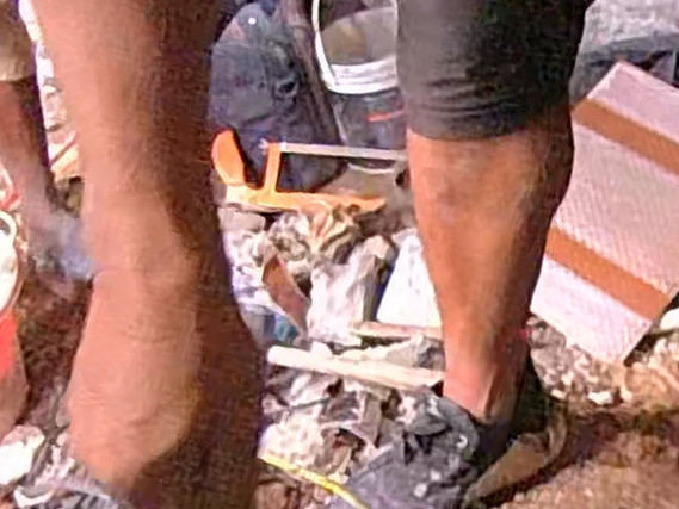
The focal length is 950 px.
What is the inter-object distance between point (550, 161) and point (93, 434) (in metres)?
0.44

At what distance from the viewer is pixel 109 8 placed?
372 mm

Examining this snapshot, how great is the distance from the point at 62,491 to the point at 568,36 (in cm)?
57.7

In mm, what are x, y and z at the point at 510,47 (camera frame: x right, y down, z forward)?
(117, -143, 648)

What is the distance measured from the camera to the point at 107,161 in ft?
1.26

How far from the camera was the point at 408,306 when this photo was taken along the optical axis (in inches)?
45.04

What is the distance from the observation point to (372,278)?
45.18 inches

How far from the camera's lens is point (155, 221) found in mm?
382

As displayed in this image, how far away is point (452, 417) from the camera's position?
847 millimetres

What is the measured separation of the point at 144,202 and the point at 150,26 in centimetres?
7.2

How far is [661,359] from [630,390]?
0.08m

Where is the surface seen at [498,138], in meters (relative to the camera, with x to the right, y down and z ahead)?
(0.117, -0.086, 0.701)

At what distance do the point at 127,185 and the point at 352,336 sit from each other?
0.72m

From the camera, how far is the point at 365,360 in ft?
3.33

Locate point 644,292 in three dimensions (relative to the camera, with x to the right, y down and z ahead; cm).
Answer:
(37.5, 4.5, 118.5)

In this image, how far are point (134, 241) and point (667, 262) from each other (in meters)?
0.96

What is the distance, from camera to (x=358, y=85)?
1.38m

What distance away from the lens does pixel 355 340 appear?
3.569 ft
